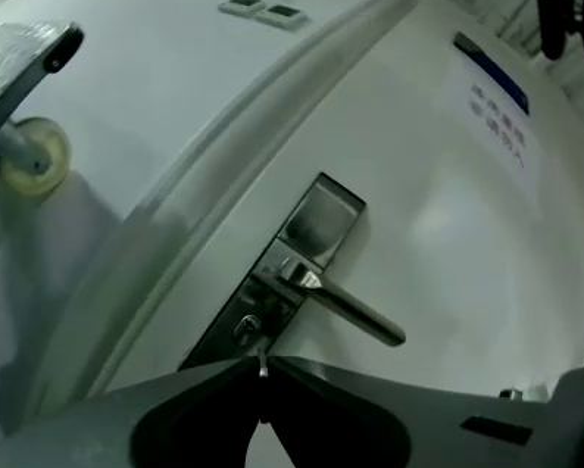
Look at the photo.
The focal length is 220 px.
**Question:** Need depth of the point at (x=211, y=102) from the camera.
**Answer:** Maybe 0.311 metres.

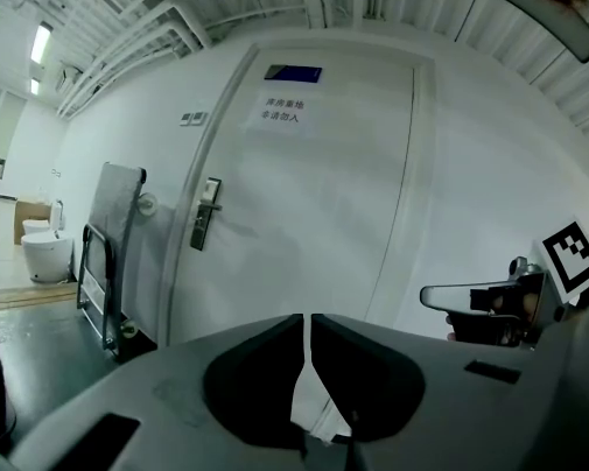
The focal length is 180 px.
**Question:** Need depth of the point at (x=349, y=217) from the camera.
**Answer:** Maybe 0.630 metres.

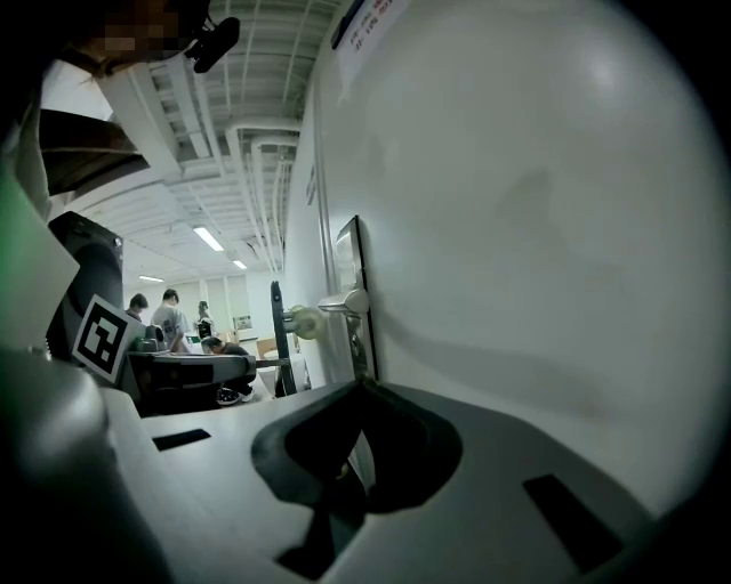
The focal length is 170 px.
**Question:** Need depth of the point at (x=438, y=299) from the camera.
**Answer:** Maybe 0.140 metres.

